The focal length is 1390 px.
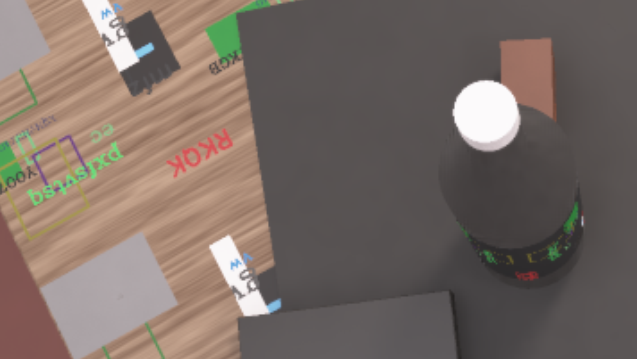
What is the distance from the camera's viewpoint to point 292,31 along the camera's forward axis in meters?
1.012

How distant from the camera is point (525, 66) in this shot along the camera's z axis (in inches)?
36.18

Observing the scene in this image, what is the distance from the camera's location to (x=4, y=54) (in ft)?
3.473

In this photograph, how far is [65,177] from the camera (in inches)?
40.39

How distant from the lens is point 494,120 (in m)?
0.653

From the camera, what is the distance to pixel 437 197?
0.961 m

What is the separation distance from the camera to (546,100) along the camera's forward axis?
91.0 cm

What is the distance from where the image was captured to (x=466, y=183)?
734 millimetres

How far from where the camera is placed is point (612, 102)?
94.9 cm
